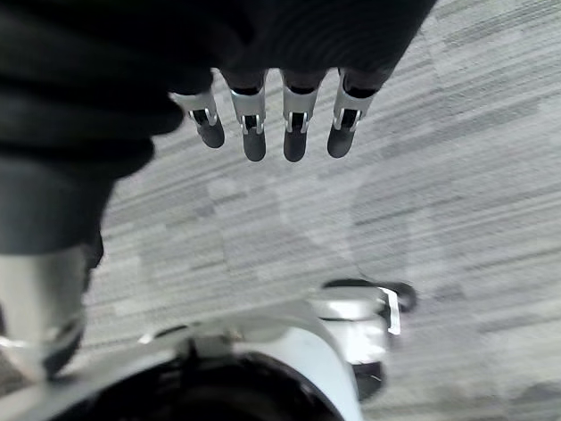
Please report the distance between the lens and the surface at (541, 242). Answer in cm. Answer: Close to 53.6 centimetres.
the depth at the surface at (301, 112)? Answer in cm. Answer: It's roughly 15.1 centimetres from the lens.
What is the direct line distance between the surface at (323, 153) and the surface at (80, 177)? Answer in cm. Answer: Close to 60.4 centimetres.
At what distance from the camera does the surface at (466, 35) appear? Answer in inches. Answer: Maybe 22.6 inches.
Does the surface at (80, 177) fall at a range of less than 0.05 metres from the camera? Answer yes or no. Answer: No.
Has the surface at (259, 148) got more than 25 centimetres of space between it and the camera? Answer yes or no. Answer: No.
